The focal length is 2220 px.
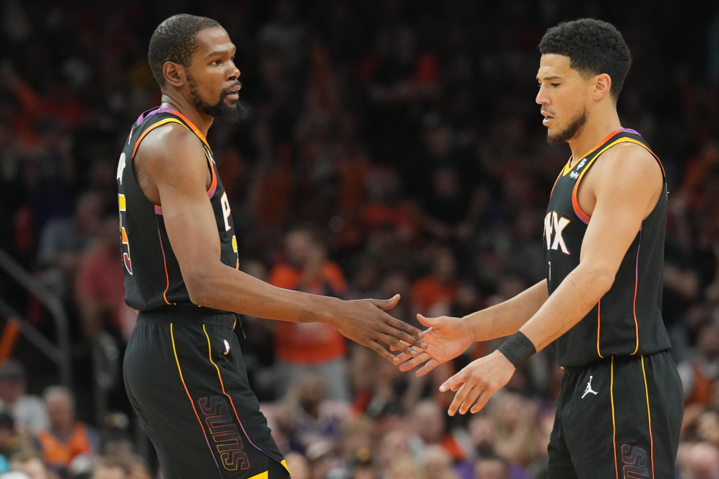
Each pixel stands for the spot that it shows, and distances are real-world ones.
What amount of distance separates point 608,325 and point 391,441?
36.0 feet

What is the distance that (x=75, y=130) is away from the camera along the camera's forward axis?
26.9 metres

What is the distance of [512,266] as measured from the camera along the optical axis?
25.4m

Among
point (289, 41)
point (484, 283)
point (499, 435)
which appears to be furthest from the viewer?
point (289, 41)

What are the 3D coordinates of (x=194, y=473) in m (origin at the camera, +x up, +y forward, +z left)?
(-0.96, 9.08, 0.68)

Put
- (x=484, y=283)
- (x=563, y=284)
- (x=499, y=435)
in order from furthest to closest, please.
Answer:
1. (x=484, y=283)
2. (x=499, y=435)
3. (x=563, y=284)

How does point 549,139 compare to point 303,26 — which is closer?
point 549,139

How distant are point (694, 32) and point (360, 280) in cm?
974

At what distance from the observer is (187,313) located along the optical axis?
924 cm

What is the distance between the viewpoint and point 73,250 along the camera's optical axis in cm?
2513

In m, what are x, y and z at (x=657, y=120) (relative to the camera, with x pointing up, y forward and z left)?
(1.63, 30.25, -4.06)

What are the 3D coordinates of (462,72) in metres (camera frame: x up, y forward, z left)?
(2.27, 30.16, -1.40)

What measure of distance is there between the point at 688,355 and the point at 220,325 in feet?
46.4

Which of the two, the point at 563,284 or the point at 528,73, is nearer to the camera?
the point at 563,284

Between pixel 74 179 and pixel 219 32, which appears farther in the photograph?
pixel 74 179

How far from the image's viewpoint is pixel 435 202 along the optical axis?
27196 millimetres

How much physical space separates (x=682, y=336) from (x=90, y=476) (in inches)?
329

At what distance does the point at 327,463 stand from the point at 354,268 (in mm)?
6362

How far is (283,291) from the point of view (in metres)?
9.16

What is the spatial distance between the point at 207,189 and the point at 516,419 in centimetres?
1209

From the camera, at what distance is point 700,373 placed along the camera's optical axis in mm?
21839

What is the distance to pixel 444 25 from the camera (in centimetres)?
3115

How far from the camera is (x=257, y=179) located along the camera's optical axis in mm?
26844
